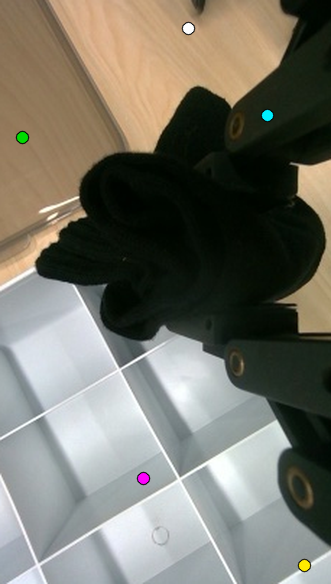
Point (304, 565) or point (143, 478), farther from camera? point (143, 478)
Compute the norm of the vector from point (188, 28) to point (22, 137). 6.4 inches
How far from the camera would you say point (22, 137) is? 9.7 inches
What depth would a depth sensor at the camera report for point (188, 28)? 10.0 inches
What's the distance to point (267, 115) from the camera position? 2.4 inches
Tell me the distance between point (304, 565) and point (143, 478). 3.5 inches
